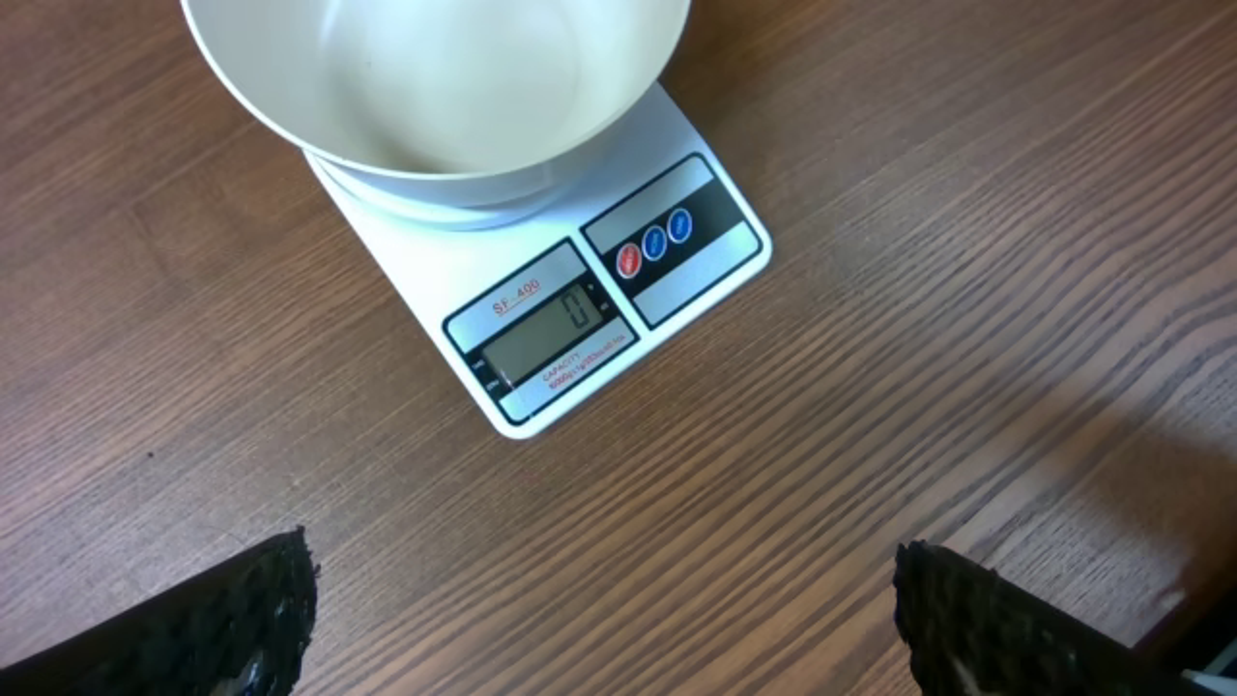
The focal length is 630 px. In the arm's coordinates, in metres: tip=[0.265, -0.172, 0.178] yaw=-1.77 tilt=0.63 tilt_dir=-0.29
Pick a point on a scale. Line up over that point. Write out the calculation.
Scale: pixel (551, 296)
Spot straight below the gripper: (589, 497)
Offset right in the picture ≈ -0.018 m
Offset up in the picture ≈ 0.086 m
Picture right, in the arm's axes = (cos(yaw), sin(yaw)) = (cos(-1.77), sin(-1.77)) = (-0.198, -0.980)
Picture up, in the arm's axes = (-sin(yaw), cos(yaw)) = (0.980, -0.198)
Move = offset right · picture right + offset up · picture up = -0.018 · (-0.198, -0.980) + 0.086 · (0.980, -0.198) = (0.088, 0.001) m
Target = tip + move = (0.265, -0.172) + (0.088, 0.001) = (0.353, -0.171) m
Length of the move = √(0.088² + 0.001²) = 0.088 m
Lined up before moving (within 0.02 m)? 0.088 ≥ 0.02, so no
